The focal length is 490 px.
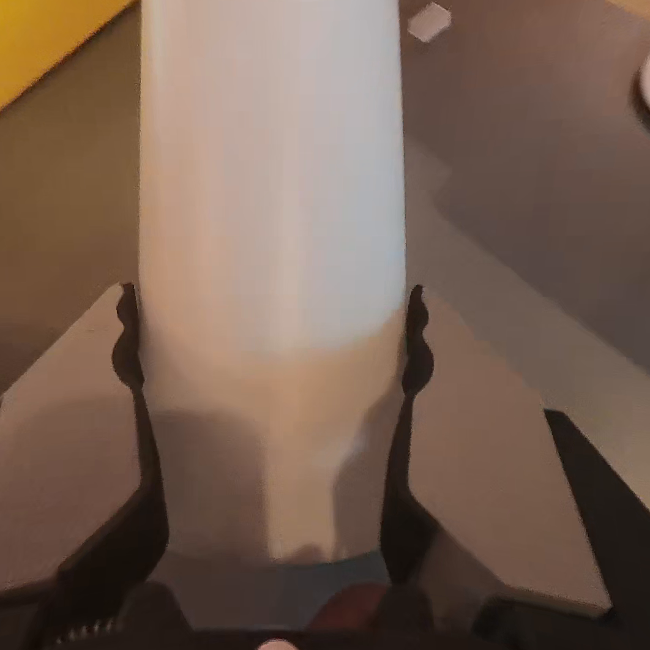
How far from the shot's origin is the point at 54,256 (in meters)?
0.221

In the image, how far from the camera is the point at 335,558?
107 millimetres

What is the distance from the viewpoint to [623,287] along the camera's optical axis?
0.185 meters

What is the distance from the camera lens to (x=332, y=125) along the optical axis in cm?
10.9

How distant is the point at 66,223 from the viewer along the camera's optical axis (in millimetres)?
227

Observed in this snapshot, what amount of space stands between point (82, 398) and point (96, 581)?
3.5cm

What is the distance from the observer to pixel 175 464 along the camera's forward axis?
0.107m

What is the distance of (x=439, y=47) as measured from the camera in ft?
0.771

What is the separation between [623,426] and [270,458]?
0.125m

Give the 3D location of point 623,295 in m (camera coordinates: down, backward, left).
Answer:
(-0.010, -0.184, -0.102)

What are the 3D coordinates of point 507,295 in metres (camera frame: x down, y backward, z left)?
(-0.011, -0.189, -0.065)

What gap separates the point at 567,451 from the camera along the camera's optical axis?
0.085m

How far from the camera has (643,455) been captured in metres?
0.165

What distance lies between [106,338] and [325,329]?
0.047 meters

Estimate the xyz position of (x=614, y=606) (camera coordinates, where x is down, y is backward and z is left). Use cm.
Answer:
(3.4, -6.3, -3.4)
